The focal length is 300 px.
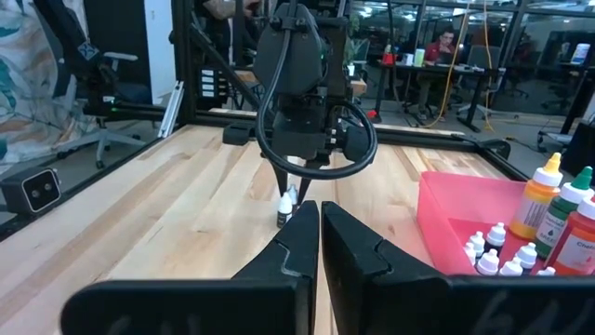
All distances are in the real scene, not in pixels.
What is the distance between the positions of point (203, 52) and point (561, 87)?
4.669 metres

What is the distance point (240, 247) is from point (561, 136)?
14.049 ft

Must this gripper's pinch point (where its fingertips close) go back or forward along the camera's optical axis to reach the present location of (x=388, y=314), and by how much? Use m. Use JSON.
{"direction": "back", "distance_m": 0.056}

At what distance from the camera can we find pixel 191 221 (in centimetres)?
39.2

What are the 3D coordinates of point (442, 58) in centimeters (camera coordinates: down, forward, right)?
(-124.4, 342.0, 166.7)

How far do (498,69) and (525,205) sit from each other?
3.884 metres

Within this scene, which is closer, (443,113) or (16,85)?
(16,85)

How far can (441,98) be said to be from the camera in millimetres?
3801

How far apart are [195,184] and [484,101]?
4.344 meters

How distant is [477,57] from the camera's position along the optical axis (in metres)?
3.479

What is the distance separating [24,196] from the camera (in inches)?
13.97

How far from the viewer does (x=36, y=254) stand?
1.035 ft

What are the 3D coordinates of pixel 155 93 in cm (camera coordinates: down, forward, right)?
(-69.8, 284.2, -132.7)

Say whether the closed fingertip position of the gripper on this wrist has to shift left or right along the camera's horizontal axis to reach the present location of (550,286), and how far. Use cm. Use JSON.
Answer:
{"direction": "right", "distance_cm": 2.0}

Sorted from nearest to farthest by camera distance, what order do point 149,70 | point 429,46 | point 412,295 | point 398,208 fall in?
point 412,295, point 398,208, point 149,70, point 429,46

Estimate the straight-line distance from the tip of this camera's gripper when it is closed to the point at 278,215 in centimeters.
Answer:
28.4

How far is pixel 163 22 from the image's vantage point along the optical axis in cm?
290.5

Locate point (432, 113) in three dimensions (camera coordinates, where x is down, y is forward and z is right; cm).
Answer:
(-69.7, 385.6, 174.2)

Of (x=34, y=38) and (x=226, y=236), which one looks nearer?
(x=226, y=236)

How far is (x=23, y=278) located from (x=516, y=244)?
561 millimetres

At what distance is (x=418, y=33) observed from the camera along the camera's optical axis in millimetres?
3377

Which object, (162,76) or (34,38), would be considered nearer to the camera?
(34,38)

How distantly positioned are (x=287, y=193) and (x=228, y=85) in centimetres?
55.5

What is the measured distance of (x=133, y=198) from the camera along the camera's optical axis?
43.0cm

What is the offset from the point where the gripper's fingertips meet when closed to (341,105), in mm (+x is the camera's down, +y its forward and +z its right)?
(-88, 229, 40)

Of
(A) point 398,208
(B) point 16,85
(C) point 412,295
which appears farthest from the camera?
(B) point 16,85

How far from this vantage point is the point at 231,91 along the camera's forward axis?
867 mm
